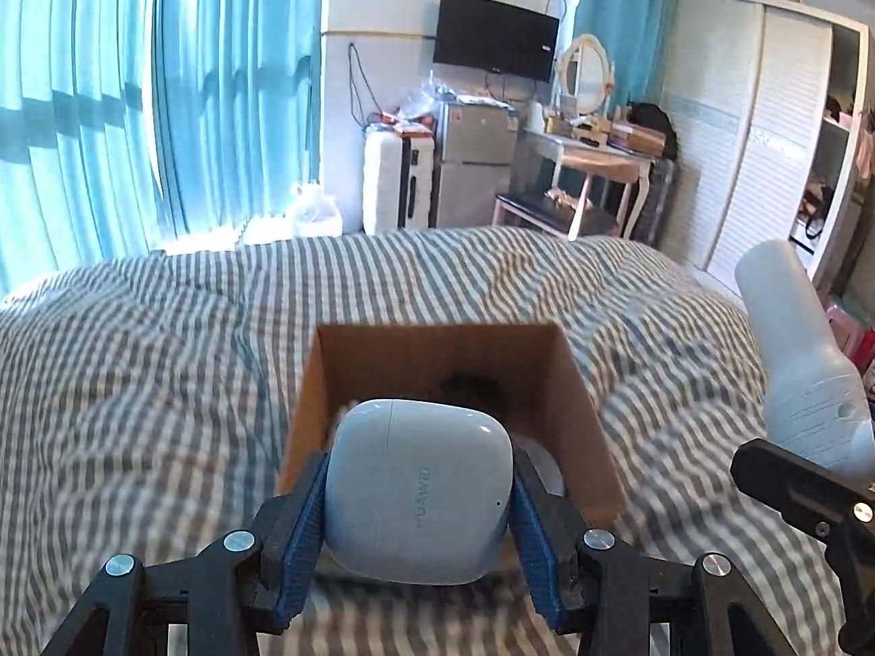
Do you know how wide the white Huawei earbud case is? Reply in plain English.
The breadth of the white Huawei earbud case is about 1.8 inches.
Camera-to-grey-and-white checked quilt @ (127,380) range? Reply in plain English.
The depth of the grey-and-white checked quilt is 14.1 inches.
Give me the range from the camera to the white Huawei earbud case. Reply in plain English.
Seen from the camera, the white Huawei earbud case lies at a depth of 3.8 inches.
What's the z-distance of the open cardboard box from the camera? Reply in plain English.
From where the picture was taken, the open cardboard box is about 12.8 inches away.
